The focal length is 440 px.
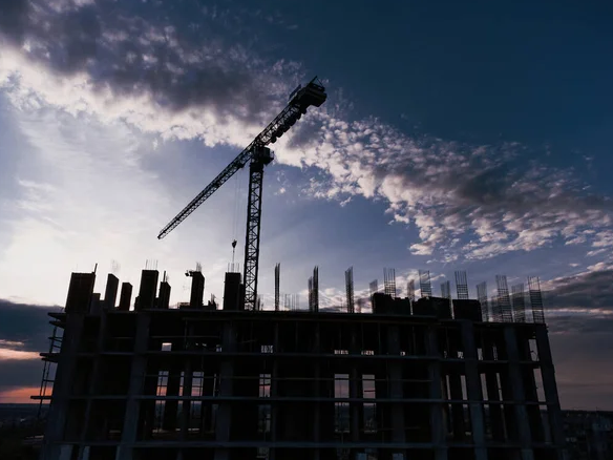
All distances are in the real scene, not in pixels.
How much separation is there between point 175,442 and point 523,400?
2222 cm

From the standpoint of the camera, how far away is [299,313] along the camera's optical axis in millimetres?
27518

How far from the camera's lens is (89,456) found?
27.2 m

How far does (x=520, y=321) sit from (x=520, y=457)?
9.10 m

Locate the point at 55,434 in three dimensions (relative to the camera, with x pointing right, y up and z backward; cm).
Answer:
(-1475, -1197, -2550)

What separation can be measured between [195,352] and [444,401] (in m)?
15.6

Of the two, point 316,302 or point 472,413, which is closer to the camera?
point 472,413

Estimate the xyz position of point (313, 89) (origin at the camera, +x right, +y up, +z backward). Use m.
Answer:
(0.75, 15.53, -48.32)

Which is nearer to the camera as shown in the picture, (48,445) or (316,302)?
(48,445)

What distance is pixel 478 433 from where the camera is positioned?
27.1m

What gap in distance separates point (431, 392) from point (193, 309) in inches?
630

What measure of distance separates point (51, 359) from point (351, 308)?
20.8 meters

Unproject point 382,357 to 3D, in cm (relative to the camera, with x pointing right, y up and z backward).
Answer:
(471, -788, -2695)

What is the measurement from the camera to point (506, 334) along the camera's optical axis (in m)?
30.7

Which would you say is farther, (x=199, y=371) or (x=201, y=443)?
(x=199, y=371)

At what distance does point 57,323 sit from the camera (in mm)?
28898

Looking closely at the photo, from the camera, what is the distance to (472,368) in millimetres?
28850

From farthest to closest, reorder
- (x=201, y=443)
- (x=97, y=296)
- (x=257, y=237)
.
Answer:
(x=257, y=237) → (x=97, y=296) → (x=201, y=443)

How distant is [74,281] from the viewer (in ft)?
94.6

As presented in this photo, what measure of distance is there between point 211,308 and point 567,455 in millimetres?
25188

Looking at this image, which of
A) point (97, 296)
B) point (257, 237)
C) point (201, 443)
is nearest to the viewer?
point (201, 443)

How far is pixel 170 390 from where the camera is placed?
34601mm

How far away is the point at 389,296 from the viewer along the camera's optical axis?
30.5 m
